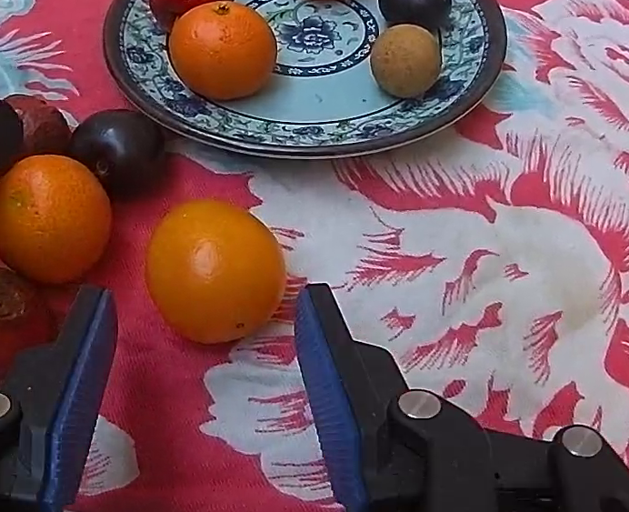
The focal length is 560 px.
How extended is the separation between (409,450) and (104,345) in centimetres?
6.0

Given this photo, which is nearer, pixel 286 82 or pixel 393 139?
pixel 393 139

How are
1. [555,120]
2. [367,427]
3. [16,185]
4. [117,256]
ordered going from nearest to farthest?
[367,427] < [16,185] < [117,256] < [555,120]

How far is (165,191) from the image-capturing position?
162 millimetres

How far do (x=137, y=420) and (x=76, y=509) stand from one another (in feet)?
0.090

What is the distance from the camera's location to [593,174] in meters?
0.169

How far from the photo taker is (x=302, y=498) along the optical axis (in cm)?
12.1

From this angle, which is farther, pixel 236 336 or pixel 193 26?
pixel 193 26

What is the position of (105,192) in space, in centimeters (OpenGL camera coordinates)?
(-5.5, 1.6, -14.0)

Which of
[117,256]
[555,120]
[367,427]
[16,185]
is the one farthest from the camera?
[555,120]

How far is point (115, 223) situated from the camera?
15.6 centimetres

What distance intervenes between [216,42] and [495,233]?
0.101 m

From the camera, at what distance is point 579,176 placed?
16.8 centimetres

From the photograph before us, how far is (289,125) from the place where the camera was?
6.72 inches

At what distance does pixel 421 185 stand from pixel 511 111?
4.8 centimetres

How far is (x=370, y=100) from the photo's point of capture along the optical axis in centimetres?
17.7

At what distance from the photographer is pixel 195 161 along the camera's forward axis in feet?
0.548

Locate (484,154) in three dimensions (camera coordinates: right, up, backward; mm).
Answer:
(55, 30, -171)

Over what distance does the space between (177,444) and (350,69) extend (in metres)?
0.132

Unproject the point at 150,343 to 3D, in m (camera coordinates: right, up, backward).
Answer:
(-0.041, -0.023, -0.139)

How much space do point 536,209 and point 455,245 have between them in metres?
0.030

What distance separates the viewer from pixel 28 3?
0.706 feet
